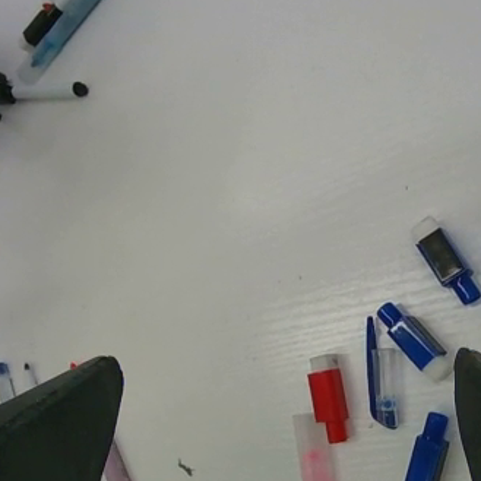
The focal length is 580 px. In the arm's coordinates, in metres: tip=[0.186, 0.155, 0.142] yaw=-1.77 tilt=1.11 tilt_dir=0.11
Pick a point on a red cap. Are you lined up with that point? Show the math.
Red cap: pixel (326, 389)
Where the gripper would land if it went straight down: (429, 372)
Offset right in the image: about -0.048 m
Offset up in the image: about -0.007 m
Image right, in the arm's axes = (cos(yaw), sin(yaw)) = (cos(-1.77), sin(-1.77)) = (-0.198, -0.980)
Image up, in the arm's axes = (-sin(yaw), cos(yaw)) = (0.980, -0.198)
Move = offset right * image right + offset up * image up = -0.048 * (-0.198, -0.980) + (-0.007) * (0.980, -0.198) = (0.003, 0.048) m
New position = tip + move = (0.186, 0.155) + (0.003, 0.048) = (0.189, 0.203) m
Length of the move = sqrt(0.003^2 + 0.048^2) = 0.048 m
Lined up (within 0.02 m)? 0.048 >= 0.02, so no
